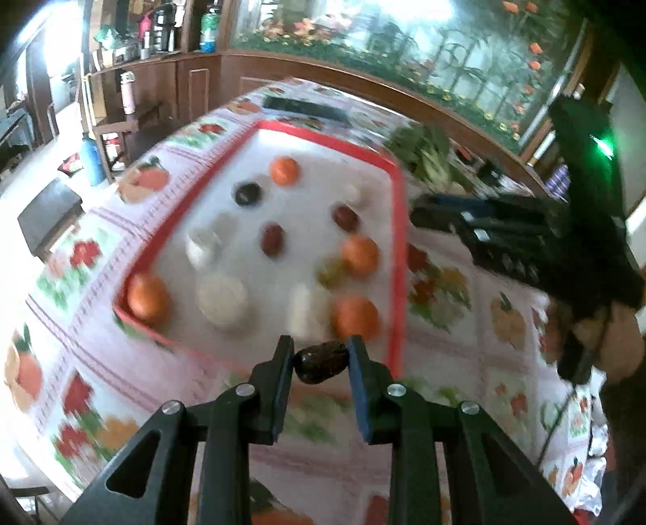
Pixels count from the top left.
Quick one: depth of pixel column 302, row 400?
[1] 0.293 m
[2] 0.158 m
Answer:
2
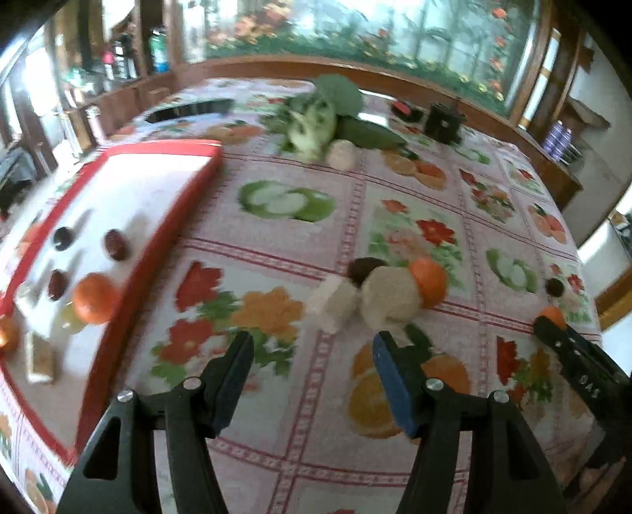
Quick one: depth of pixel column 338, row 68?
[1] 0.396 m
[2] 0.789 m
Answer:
2
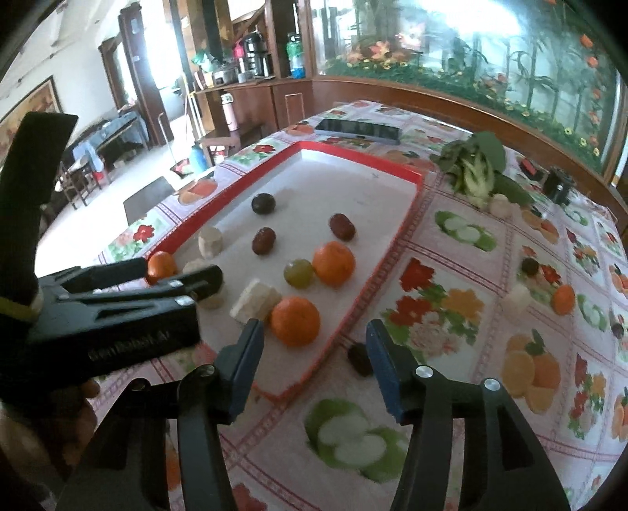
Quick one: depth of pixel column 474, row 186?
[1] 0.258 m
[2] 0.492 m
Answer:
1
